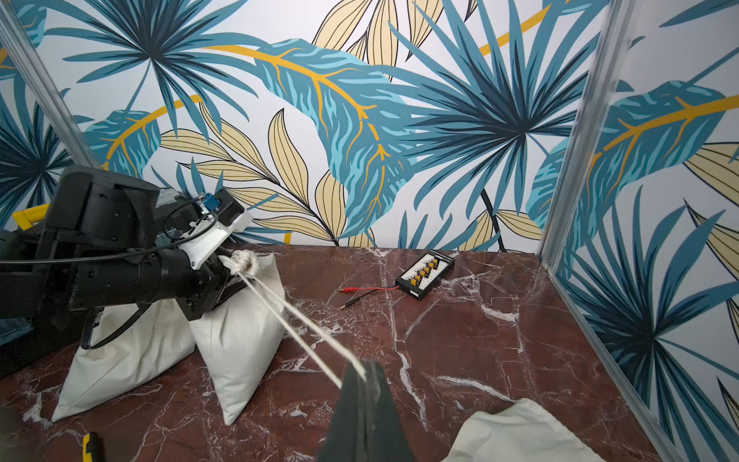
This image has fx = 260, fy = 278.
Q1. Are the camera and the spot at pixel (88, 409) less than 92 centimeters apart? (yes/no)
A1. yes

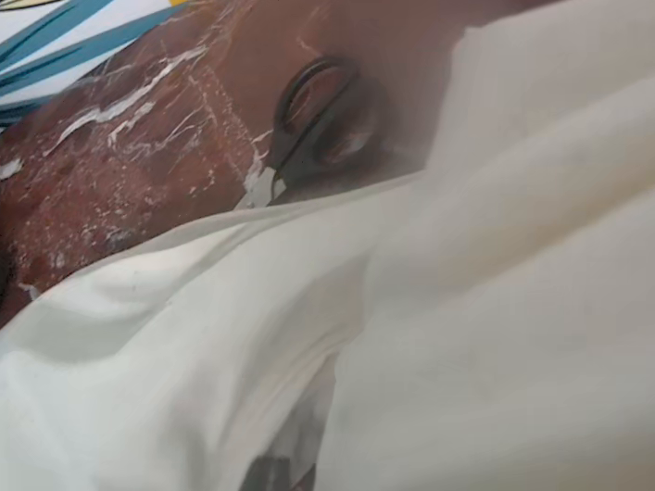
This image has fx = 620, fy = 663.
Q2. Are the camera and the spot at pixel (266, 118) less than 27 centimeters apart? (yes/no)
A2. no

